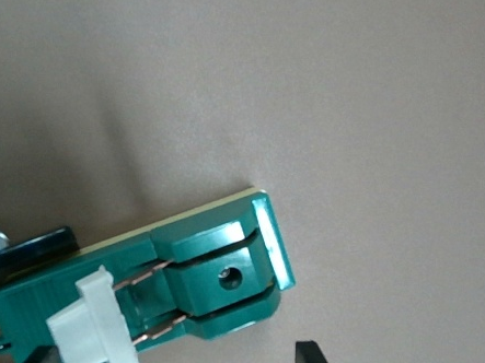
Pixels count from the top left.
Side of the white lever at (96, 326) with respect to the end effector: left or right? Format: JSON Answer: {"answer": "left"}
